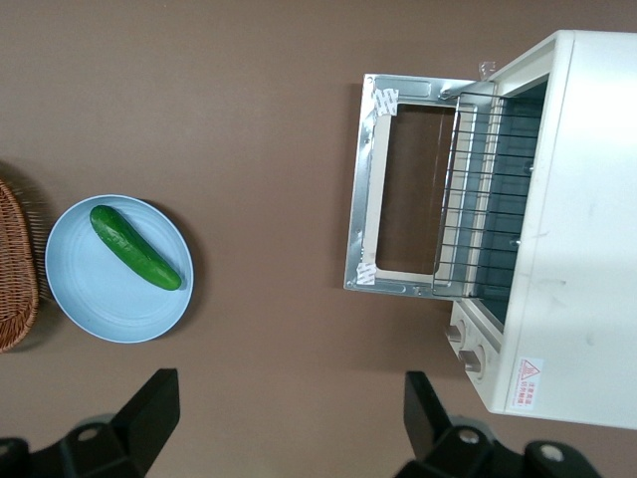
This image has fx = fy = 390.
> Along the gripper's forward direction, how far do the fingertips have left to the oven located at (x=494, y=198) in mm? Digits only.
344
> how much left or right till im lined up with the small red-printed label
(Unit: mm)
right: 206
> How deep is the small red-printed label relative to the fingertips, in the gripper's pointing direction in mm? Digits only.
198
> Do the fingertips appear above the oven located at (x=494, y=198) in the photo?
no
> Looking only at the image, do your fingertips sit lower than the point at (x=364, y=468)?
no
